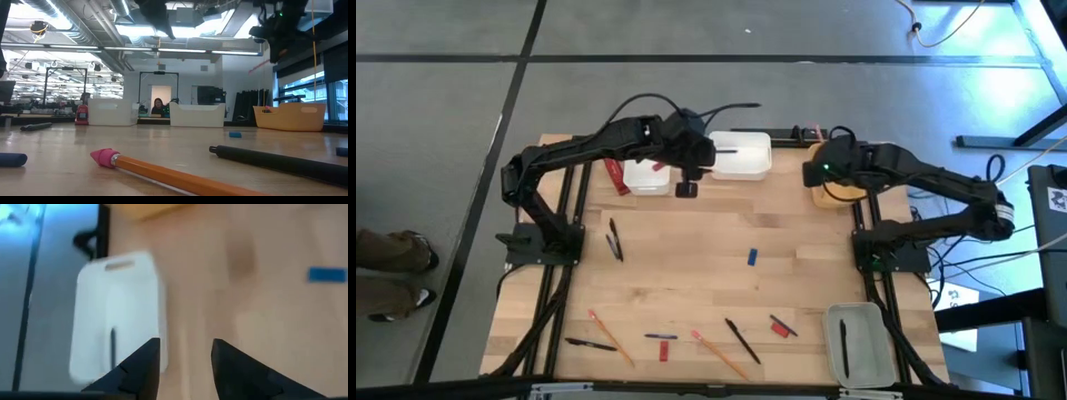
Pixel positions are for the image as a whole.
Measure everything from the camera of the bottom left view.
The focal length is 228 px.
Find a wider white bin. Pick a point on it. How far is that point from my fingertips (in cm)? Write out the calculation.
Where the fingertips would meet: pixel (187, 350), depth ≈ 11.0 cm
Wider white bin: pixel (115, 315), depth ≈ 43.5 cm
Forward = object depth − fingertip depth = 43.5 − 11.0 = 32.5 cm
Right of the fingertips ≈ -10.7 cm
Down from the fingertips ≈ -0.9 cm
Straight-line distance = √(forward² + right² + down²) = √(32.5² + (-10.7)² + (-0.9)²) = 34.2 cm
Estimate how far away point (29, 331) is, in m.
1.61
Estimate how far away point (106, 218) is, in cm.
50.5
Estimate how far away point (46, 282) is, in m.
1.70
